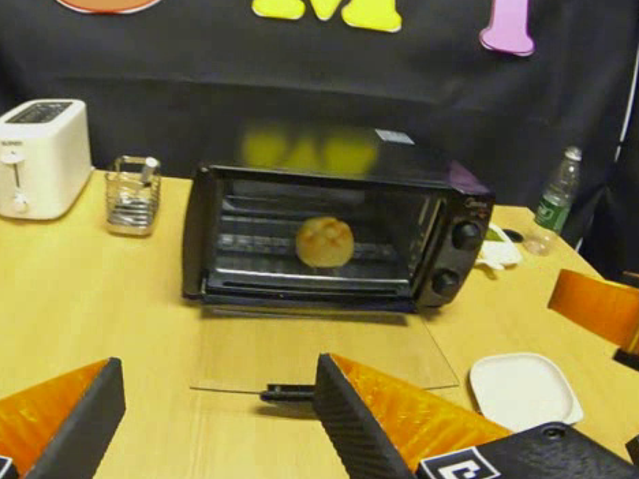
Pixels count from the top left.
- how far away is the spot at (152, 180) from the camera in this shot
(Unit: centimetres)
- Somewhere near 57.3 centimetres.
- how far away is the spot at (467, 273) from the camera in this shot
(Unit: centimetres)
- Somewhere near 50.2 centimetres.
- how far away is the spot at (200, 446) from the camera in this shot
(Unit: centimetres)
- Somewhere near 32.0 centimetres.
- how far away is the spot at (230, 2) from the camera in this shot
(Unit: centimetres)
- Somewhere near 73.0 centimetres.
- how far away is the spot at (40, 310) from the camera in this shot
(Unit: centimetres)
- Somewhere near 40.3 centimetres.
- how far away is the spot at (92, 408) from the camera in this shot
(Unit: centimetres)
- Somewhere near 10.6 centimetres.
